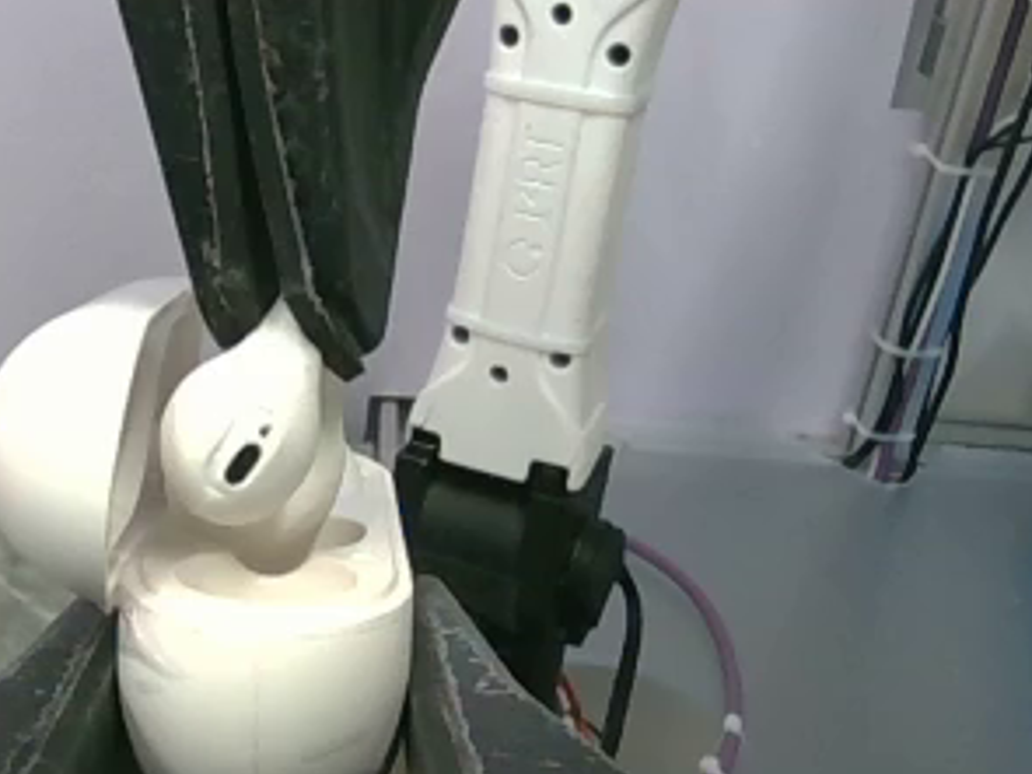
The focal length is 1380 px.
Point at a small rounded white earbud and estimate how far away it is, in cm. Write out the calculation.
Position in the image: (253, 422)
Endpoints: (202, 370), (320, 522)
Apparent size = sqrt((320 - 202)^2 + (522 - 370)^2) = 192 px
True size: about 1.5 cm
Distance = focal length * true size / apparent size = 1380 * 1.5 / 192 = 10.8 cm
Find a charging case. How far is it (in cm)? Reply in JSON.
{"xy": [260, 684], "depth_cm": 10.1}
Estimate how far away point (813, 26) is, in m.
0.71
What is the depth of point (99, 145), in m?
0.76
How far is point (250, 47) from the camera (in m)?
0.10
